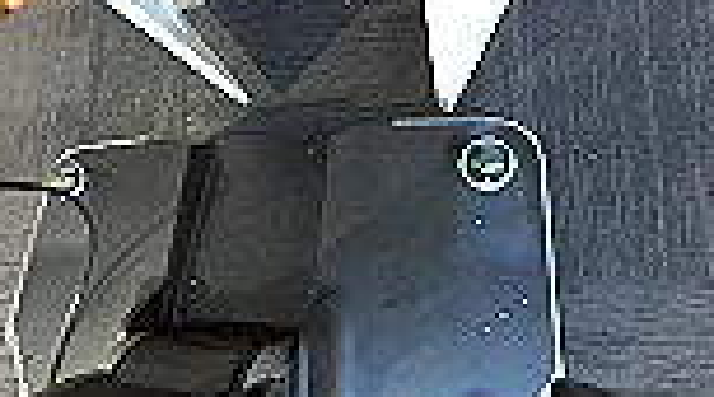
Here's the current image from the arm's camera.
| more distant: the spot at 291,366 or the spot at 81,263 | the spot at 81,263 |
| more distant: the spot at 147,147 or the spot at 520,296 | the spot at 147,147 |
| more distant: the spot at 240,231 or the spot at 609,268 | the spot at 609,268 |
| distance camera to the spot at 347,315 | 41.8 cm |
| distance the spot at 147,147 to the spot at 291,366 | 35.7 cm |
